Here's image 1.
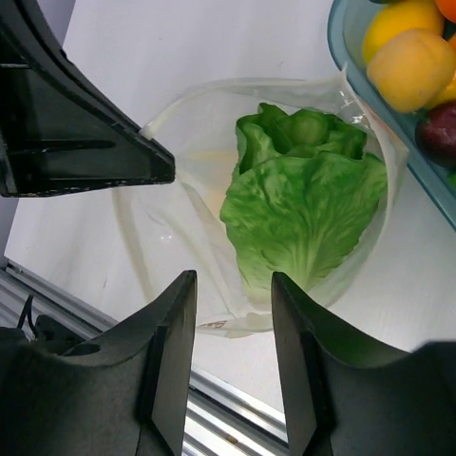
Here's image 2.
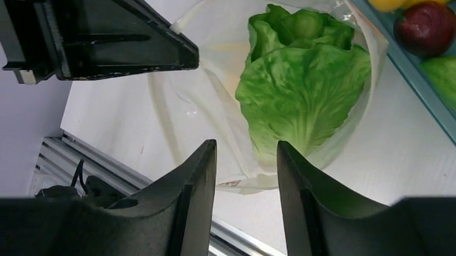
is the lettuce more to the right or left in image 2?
Right.
